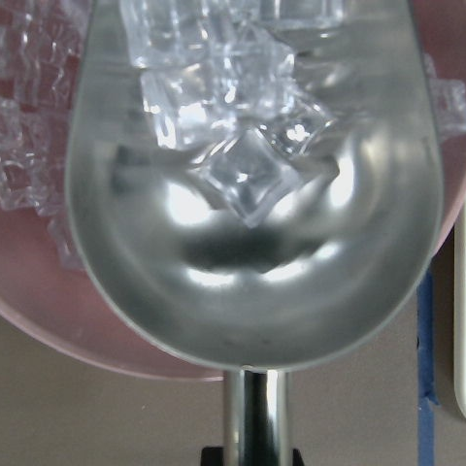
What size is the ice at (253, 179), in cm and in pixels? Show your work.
Actual size ≈ 3.0 cm
Opposite edges: (221, 144), (276, 203)
Size in the image = √((276 − 221)² + (203 − 144)²) = 81 px
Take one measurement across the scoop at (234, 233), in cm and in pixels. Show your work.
Actual size ≈ 12.0 cm
Opposite edges: (74, 233), (437, 233)
Size in the image = 437 − 74 = 363 px
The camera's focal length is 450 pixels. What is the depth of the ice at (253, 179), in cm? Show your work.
Depth = focal length × actual size / size in the image = 450 × 3.0 / 81 = 16.7 cm
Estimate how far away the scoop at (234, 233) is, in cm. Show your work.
Depth = focal length × actual size / size in the image = 450 × 12.0 / 363 = 14.9 cm
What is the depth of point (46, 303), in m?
0.157
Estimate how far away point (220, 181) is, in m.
0.161
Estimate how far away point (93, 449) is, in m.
0.235
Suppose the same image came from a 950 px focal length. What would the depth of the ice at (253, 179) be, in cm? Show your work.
Depth = focal length × actual size / size in the image = 950 × 3.0 / 81 = 35.2 cm
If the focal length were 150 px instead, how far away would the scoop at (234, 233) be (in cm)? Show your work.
Depth = focal length × actual size / size in the image = 150 × 12.0 / 363 = 5.0 cm
